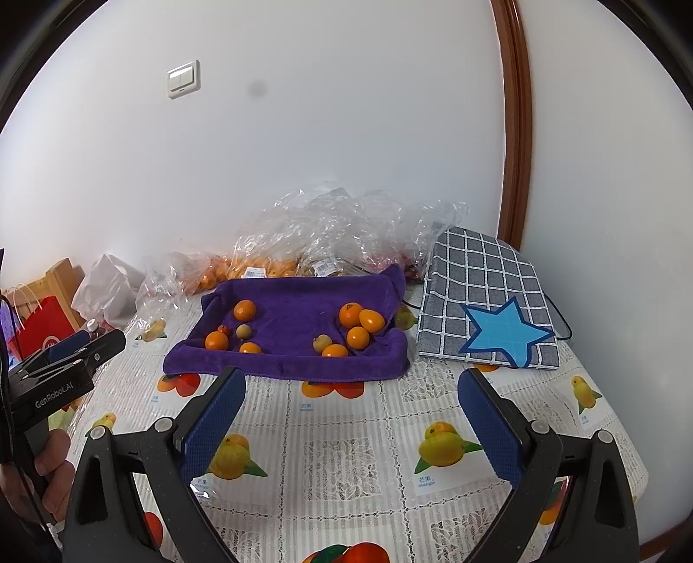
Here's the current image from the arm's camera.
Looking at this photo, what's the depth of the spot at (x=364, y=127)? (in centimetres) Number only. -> 51.4
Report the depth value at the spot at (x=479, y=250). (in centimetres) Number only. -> 50.3
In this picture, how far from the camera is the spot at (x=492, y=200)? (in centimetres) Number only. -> 61.8
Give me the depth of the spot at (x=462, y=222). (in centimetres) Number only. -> 65.2
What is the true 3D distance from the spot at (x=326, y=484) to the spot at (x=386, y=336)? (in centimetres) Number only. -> 22.9
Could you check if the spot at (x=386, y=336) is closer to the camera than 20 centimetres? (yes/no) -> No
